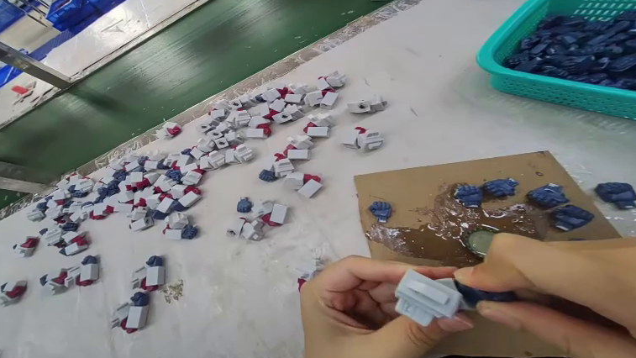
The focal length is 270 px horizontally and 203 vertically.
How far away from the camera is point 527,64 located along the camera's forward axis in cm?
28.3

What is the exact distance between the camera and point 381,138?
0.29 metres

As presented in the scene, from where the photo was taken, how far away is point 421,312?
14.7cm

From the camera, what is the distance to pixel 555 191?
0.26m

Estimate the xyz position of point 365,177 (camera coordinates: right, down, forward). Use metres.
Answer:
(0.045, -0.004, 0.296)

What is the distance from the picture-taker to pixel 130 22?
0.59 meters

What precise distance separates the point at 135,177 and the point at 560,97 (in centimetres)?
47.3

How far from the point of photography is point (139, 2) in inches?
25.58

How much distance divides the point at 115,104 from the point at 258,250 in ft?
2.10

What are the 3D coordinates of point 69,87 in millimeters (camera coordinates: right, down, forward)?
(-689, -332, 563)

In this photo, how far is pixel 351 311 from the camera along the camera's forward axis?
7.28 inches

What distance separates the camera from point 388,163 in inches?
11.67

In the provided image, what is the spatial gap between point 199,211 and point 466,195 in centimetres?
27.9

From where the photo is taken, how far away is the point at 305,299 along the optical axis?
0.18m

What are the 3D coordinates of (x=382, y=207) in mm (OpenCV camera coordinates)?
(54, 31, 272)
